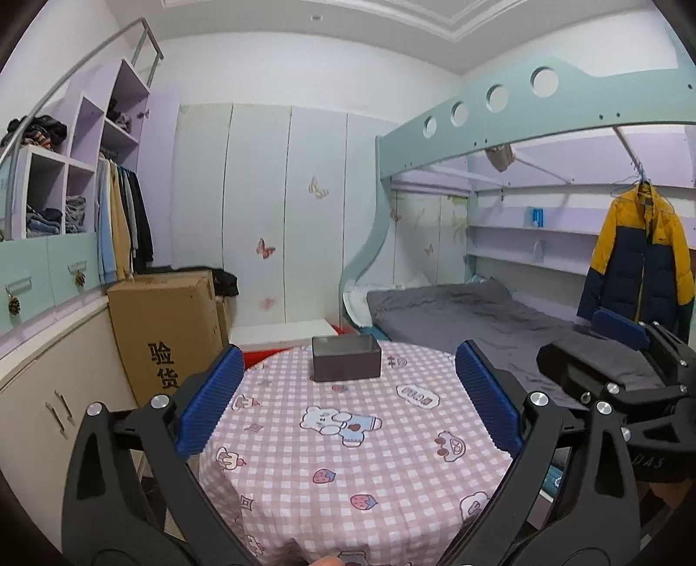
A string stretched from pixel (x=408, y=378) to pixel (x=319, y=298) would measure 1.30 m.
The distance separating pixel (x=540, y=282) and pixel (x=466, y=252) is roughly 0.76 m.
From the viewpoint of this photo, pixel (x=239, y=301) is 1.60 m away.
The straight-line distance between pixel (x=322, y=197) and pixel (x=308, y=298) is 0.67 m.
